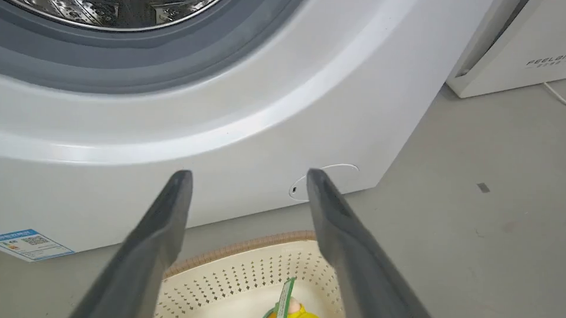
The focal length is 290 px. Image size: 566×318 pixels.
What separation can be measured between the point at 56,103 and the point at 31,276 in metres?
0.389

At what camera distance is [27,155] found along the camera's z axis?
0.252 metres

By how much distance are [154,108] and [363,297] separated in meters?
0.272

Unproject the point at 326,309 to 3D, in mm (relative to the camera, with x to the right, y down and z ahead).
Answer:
(63, 223, 433)

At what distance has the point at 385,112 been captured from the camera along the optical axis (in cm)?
35.5

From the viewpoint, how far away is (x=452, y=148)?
64.1 centimetres

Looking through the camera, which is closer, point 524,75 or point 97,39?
point 97,39

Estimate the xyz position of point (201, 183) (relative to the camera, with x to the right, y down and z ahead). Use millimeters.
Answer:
(-108, 32, 372)

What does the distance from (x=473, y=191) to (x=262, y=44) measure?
53.0 cm

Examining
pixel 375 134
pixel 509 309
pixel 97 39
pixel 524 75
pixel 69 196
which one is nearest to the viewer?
pixel 97 39

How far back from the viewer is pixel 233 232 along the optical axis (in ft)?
1.646

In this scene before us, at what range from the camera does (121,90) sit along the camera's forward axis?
0.248m

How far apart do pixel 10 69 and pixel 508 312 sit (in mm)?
689

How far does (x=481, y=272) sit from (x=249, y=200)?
39.9cm

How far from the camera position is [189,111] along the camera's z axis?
0.293 metres

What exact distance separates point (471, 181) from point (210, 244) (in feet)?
1.700

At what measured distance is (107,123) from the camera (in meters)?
0.275

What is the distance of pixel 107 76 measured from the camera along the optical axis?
0.235 metres

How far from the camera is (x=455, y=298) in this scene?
469mm

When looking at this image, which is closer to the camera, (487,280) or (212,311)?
(212,311)

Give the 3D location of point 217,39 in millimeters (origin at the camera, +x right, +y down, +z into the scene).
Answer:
(-56, -101, 241)

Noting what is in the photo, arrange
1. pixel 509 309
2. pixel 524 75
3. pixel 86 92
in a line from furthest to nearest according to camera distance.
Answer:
pixel 524 75 → pixel 509 309 → pixel 86 92
